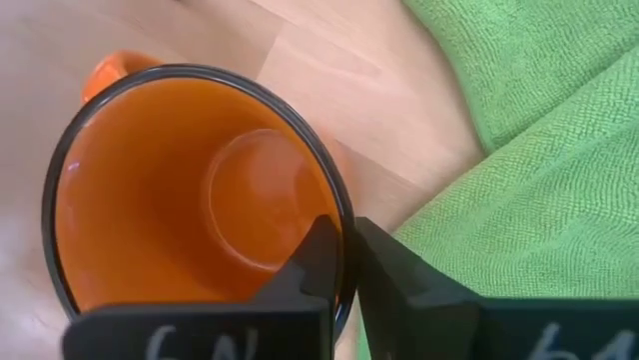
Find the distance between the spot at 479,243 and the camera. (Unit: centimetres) around 17.7 centimetres
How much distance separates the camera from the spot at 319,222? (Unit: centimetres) around 9.7 centimetres
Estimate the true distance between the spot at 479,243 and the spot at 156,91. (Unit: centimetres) around 17.2 centimetres
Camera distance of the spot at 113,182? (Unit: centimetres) around 12.3 centimetres
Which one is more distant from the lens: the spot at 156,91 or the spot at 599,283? the spot at 599,283
